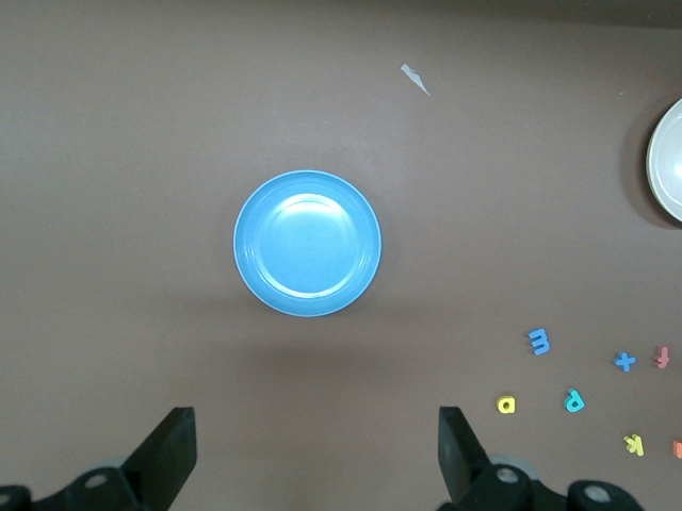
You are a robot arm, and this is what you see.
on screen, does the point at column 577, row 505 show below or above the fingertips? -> below
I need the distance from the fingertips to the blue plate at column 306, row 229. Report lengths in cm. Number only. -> 41.9
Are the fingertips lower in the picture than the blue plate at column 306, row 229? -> yes
